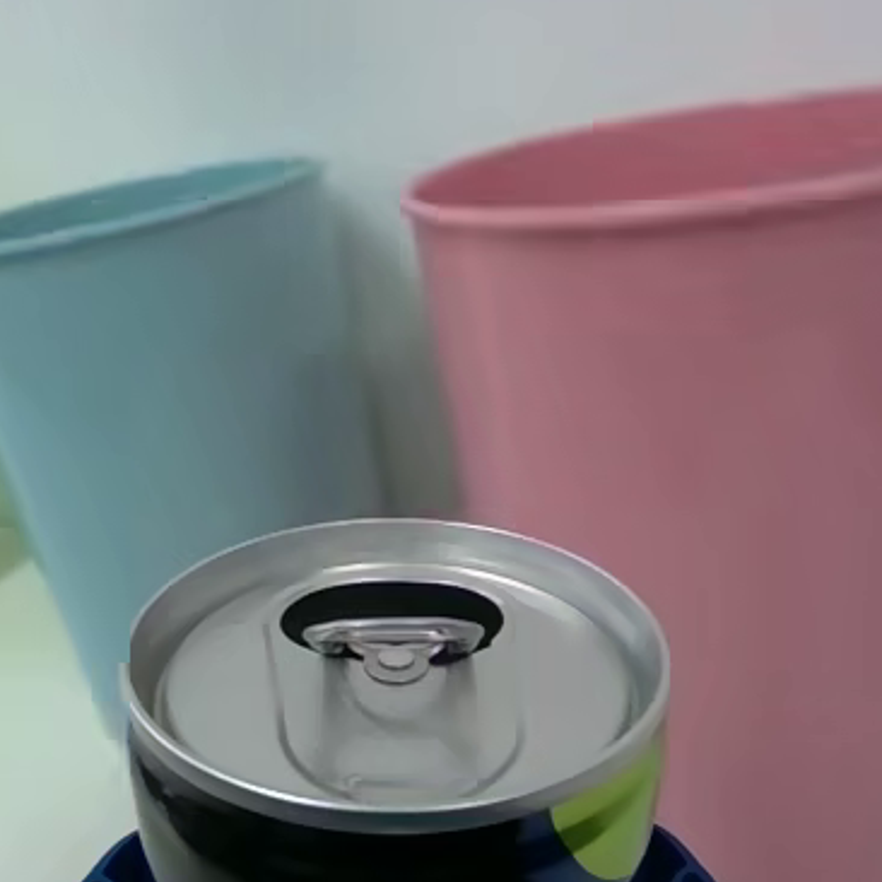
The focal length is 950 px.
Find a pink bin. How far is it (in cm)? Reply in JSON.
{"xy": [767, 381], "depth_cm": 19.2}
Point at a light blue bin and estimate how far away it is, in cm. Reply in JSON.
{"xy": [136, 389], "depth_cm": 32.5}
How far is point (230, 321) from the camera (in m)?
0.33
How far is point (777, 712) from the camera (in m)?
0.24
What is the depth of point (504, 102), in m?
0.37
